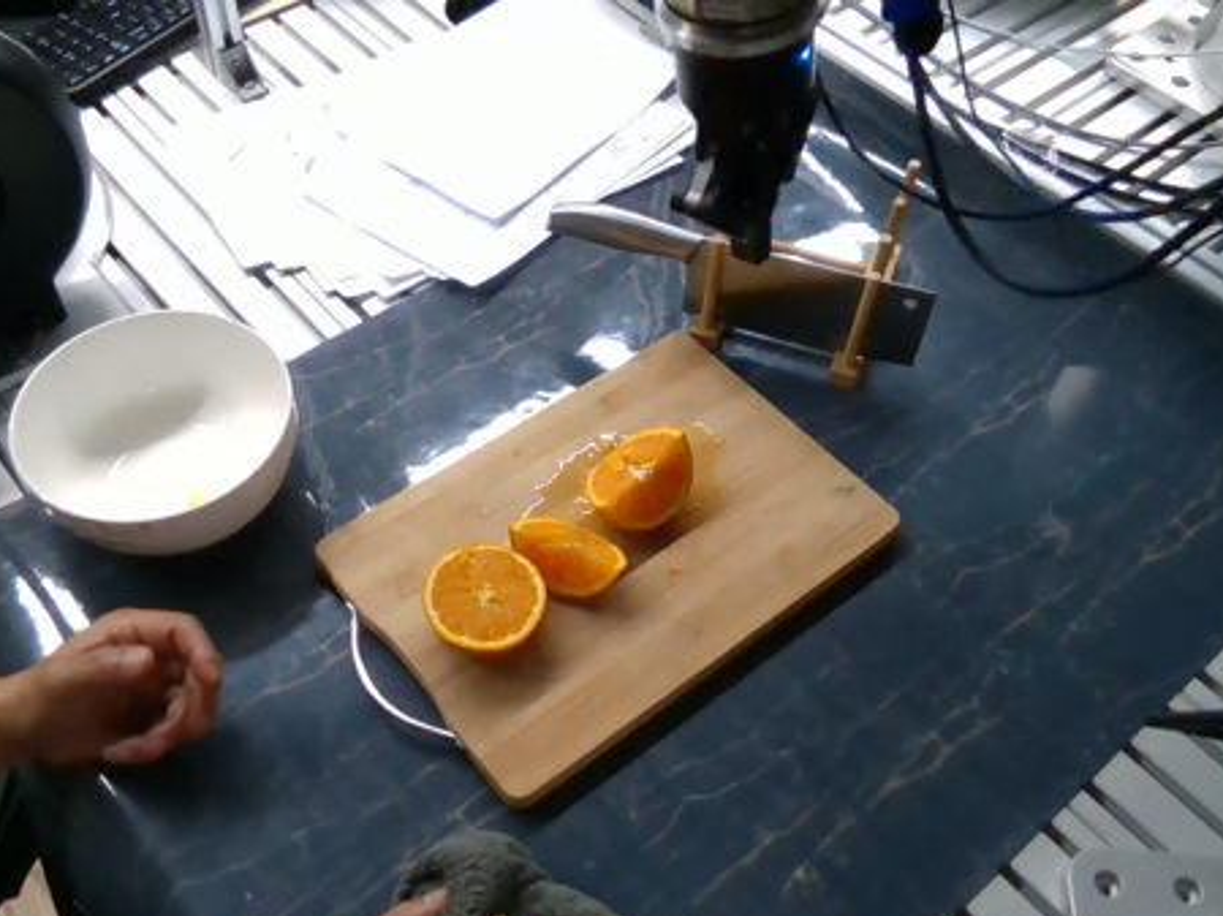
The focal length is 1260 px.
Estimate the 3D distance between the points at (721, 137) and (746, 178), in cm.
4.3
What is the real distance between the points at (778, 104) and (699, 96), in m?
0.042
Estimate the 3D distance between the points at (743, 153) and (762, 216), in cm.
5.8
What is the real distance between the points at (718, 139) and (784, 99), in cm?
4.1
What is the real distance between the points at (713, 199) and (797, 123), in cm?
9.5
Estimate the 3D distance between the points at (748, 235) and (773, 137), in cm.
6.4
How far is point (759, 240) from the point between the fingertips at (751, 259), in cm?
2.8
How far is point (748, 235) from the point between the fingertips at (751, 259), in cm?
3.5
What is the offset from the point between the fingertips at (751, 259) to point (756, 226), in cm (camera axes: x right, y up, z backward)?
-0.2, 1.2, 4.1
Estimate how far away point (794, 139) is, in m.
0.752
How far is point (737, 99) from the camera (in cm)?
66.1
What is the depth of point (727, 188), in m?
0.741
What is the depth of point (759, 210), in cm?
74.8
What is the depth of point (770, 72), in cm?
65.0
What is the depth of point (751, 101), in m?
0.662
